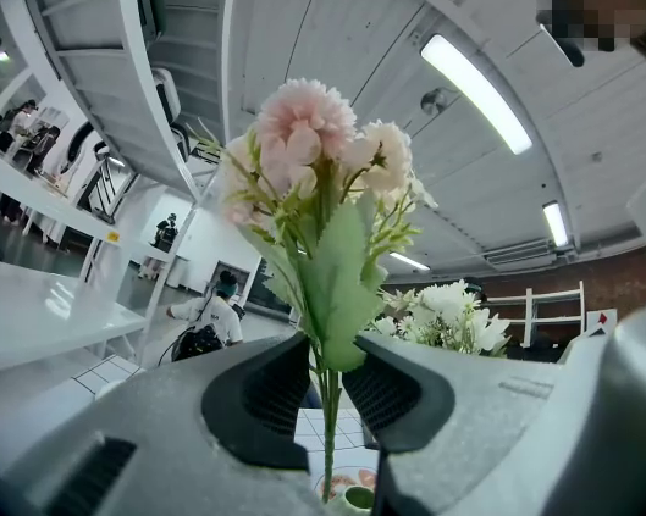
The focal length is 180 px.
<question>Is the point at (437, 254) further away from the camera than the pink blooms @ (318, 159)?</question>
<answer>Yep.</answer>
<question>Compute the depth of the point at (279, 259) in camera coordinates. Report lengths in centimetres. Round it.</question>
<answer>Somewhere near 10 centimetres.</answer>
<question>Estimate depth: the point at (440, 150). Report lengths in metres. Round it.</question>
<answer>Estimated at 1.68 metres.</answer>
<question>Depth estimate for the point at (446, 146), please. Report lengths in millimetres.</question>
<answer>That's 1600 millimetres.</answer>
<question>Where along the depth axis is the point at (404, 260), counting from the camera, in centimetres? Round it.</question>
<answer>Looks like 413 centimetres.</answer>
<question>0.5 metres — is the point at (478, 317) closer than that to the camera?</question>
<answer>Yep.</answer>
